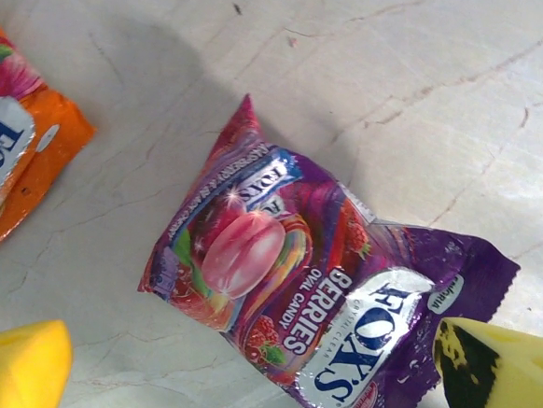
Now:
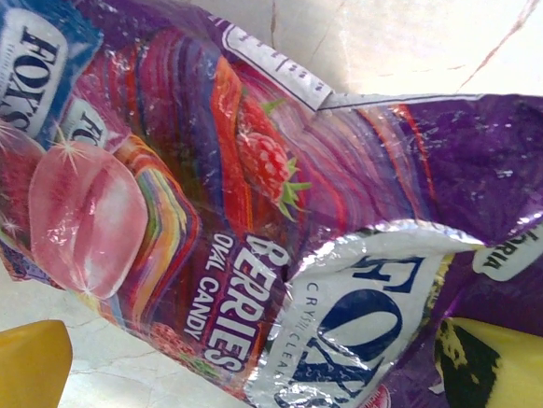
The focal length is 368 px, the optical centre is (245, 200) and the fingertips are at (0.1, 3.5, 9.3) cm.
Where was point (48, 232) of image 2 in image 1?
[219, 253]
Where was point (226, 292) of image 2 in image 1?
[307, 303]
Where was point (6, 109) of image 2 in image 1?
[244, 192]
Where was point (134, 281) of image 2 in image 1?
[261, 288]
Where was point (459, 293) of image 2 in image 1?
[421, 318]
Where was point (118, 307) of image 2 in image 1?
[241, 305]
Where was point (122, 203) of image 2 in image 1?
[269, 244]
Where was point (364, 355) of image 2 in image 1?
[374, 346]
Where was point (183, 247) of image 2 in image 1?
[291, 274]
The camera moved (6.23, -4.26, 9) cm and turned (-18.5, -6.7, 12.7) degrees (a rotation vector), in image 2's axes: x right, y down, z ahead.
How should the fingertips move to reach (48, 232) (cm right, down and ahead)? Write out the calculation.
Match in image 1: (219, 253)
Lens distortion: small
Corrected for the turn = (219, 253) rotated by (18.5, 6.7, -12.7) degrees = (261, 134)
Disparity in x = 261 - 48 = 213 px
Pixels from centre = 261 - 245 = 16 px
Depth = (focal length * move right - pixels from centre * move ahead) / disparity = (368 * 6.23 - 16 * 9) / 213 = (2292.64 - 144) / 213 = 2148.64 / 213 = 10.1 cm
Right of the camera = (x - centre x) * depth / focal length = (48 - 245) * 10.1 / 368 = -5.4 cm
Down from the camera = (y - centre y) * depth / focal length = (232 - 200) * 10.1 / 368 = 0.9 cm
From the fingertips = (right, down, depth) - fingertips = (-5.4, 0.9, 10.1) - (0.1, 3.5, 9.3) = (-5.5, -2.6, 0.8) cm
Between the fingers? no
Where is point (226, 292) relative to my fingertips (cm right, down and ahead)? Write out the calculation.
Match in image 1: (307, 303)
Lens distortion: small
Corrected for the turn = (307, 303) rotated by (18.5, 6.7, -12.7) degrees = (358, 163)
Disparity in x = 358 - 226 = 132 px
Pixels from centre = 358 - 245 = 113 px
Depth = (focal length * move right - pixels from centre * move ahead) / disparity = (368 * 6.23 - 113 * 9) / 132 = (2292.64 - 1017) / 132 = 1275.64 / 132 = 9.7 cm
Right of the camera = (x - centre x) * depth / focal length = (226 - 245) * 9.7 / 368 = -0.5 cm
Down from the camera = (y - centre y) * depth / focal length = (292 - 200) * 9.7 / 368 = 2.4 cm
From the fingertips = (right, down, depth) - fingertips = (-0.5, 2.4, 9.7) - (0.1, 3.5, 9.3) = (-0.6, -1.1, 0.4) cm
Between the fingers? maybe
